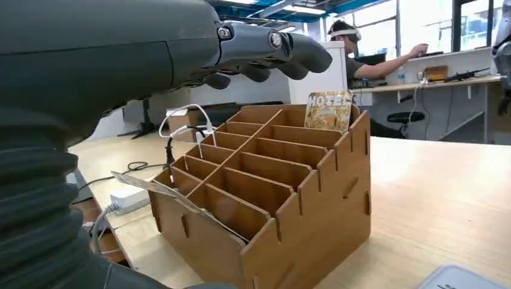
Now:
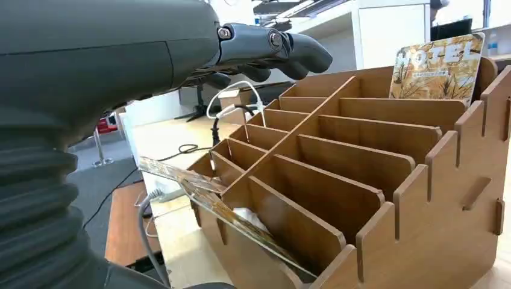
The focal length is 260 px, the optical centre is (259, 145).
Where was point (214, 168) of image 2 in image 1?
[172, 181]
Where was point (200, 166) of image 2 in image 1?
[161, 179]
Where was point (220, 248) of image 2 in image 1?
[183, 243]
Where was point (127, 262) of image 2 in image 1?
hidden
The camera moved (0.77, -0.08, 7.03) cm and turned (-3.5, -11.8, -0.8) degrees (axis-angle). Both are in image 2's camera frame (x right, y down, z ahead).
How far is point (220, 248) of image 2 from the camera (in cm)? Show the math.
Match in image 1: (183, 243)
Lens distortion: small
With the camera's turn undone = (183, 243) rotated by (3.5, 11.8, 0.8) degrees = (238, 221)
Disparity in y = 221 − 248 = -27 px
Pixels from centre = 221 − 145 = 76 px
Depth = (focal length × move down − pixels from centre × move ahead) ÷ disparity = (260 × (-0.08) − 76 × 7.03) ÷ (-27) = (-20.8 − 534.28) ÷ (-27) = -555.08 ÷ (-27) = 20.6 cm
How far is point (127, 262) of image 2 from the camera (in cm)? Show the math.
Match in image 1: hidden, so can't triangulate
Estimated depth ≈ 45.4 cm
